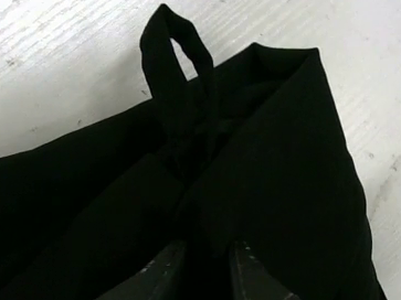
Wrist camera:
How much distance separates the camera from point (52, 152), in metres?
0.163 metres
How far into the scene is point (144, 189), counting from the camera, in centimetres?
16.6 centimetres
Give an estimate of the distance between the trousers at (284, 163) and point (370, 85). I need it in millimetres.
76 millimetres
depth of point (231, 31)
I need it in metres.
0.188 metres
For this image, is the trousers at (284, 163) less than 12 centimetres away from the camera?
no
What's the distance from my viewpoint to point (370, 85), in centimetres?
21.4 centimetres
